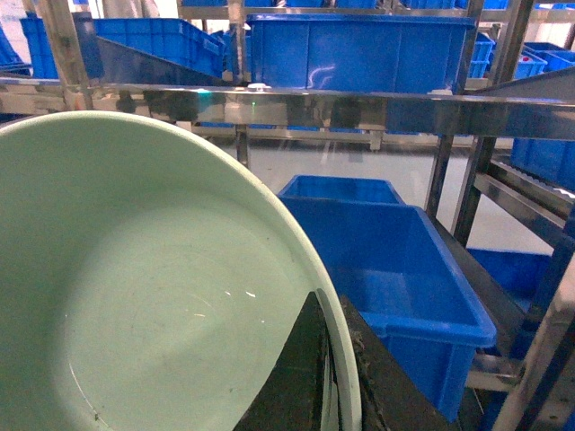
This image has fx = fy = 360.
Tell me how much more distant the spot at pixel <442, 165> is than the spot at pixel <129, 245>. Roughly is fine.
1022 millimeters.
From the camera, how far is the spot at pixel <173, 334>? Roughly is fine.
113 millimeters.
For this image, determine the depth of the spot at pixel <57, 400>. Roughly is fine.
114 millimeters.
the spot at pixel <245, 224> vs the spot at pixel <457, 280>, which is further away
The spot at pixel <457, 280>.
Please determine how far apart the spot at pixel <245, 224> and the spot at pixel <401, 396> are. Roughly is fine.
58 millimeters.
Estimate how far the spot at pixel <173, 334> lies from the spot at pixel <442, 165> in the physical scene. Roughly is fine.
1161 millimeters.
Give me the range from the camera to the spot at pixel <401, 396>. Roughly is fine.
66 millimeters.
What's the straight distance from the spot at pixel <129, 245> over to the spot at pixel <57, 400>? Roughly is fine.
54 millimeters.
